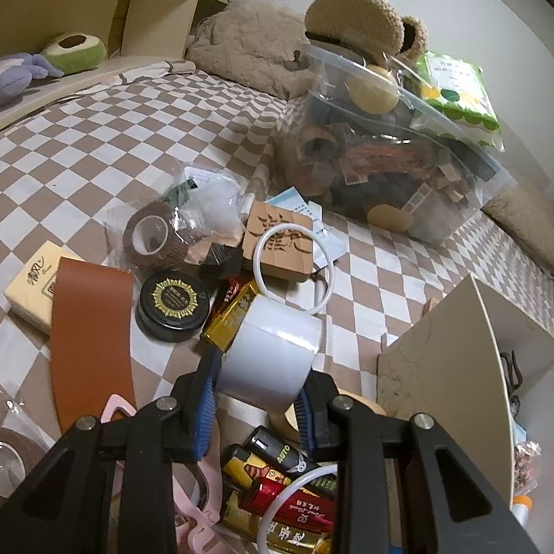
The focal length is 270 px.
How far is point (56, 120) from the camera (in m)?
0.279
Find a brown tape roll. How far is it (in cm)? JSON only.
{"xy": [152, 242], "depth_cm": 18.2}
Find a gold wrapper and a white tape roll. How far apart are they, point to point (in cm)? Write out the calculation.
Gold wrapper: at (223, 327), depth ≈ 17.8 cm
White tape roll: at (267, 363), depth ≈ 9.0 cm
Offset across the image ≈ 2.4 cm
Depth offset = 17.8 − 9.0 = 8.8 cm
Distance = √(offset across the image² + depth offset²) = √(2.4² + 8.8²) = 9.1 cm
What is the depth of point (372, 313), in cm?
25.9
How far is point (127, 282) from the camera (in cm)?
13.9
